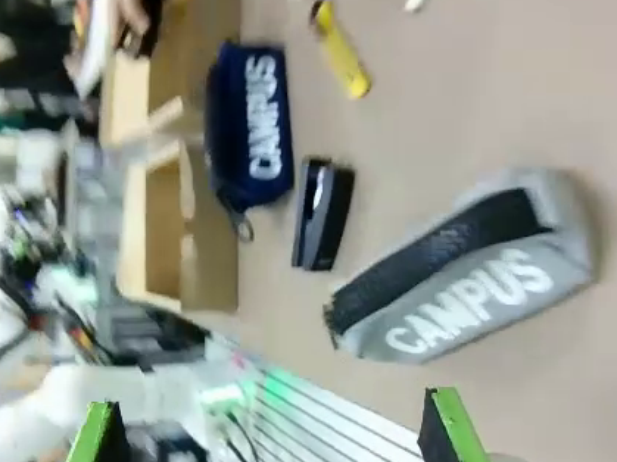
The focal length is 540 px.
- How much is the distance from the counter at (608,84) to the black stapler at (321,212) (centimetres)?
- 29.9 centimetres
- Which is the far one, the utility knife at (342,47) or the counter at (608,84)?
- the utility knife
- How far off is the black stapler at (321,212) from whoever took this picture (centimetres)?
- 52.1 centimetres
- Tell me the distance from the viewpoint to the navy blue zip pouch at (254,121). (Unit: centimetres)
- 62.0 centimetres
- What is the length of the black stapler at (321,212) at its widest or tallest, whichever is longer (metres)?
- 0.113 metres
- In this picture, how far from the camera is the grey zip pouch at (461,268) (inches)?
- 12.5 inches
